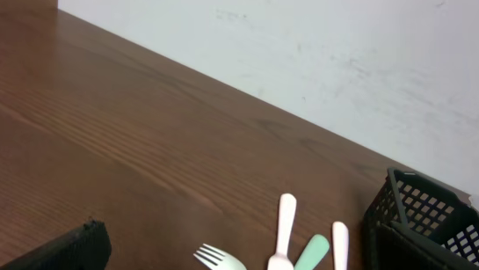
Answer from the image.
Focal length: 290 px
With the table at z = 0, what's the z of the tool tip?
17.3 cm

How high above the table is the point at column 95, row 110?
0.0 cm

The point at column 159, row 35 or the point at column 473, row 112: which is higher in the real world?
The point at column 473, row 112

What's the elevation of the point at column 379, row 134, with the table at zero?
4.8 cm

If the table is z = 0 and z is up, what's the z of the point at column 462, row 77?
21.1 cm

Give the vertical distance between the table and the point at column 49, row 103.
0.0 cm

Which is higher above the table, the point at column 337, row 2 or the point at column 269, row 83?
The point at column 337, row 2

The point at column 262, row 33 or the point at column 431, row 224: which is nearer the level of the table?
The point at column 431, row 224

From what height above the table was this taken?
24.9 cm

